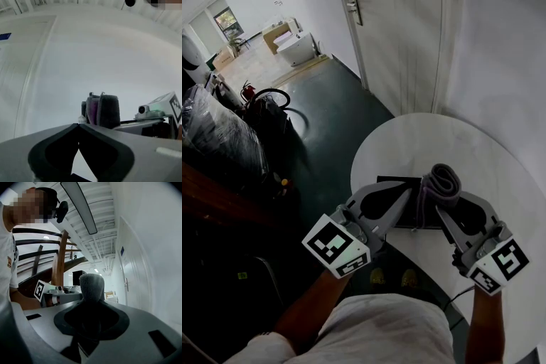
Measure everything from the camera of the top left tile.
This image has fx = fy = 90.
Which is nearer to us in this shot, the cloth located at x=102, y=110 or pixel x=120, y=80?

cloth located at x=102, y=110

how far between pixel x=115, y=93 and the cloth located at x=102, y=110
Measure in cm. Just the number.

59.9

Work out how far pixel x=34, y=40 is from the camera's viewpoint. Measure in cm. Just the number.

70.9

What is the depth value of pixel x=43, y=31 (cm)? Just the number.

75.1

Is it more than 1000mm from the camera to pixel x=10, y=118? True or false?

False

